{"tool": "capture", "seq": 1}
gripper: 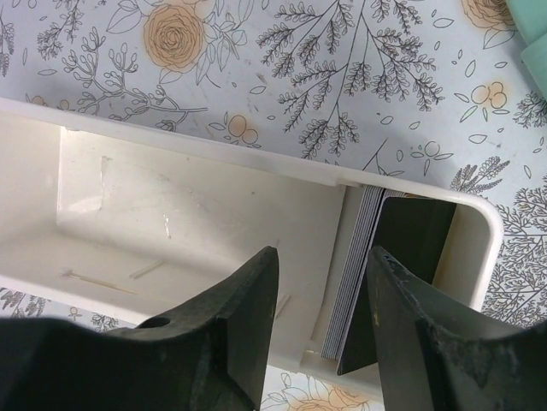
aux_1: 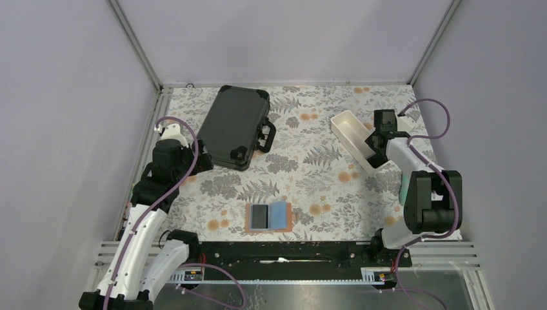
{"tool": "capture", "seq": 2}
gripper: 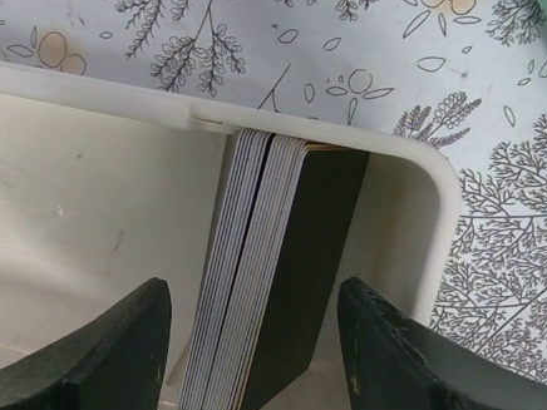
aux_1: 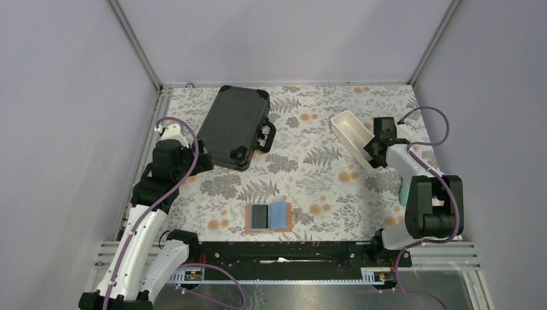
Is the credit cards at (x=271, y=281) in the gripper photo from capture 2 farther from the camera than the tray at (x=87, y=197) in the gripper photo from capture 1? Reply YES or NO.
NO

